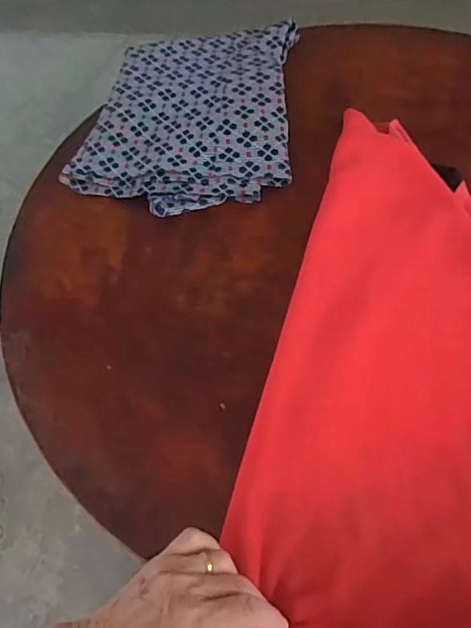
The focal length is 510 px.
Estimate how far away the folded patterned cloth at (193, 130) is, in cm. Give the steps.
Edges: (58, 175), (291, 175)
Actual size ≈ 31.0 cm
Size in the image = 291 - 58 = 233 px
Distance = focal length × actual size / size in the image = 510 × 31.0 / 233 = 67.9 cm
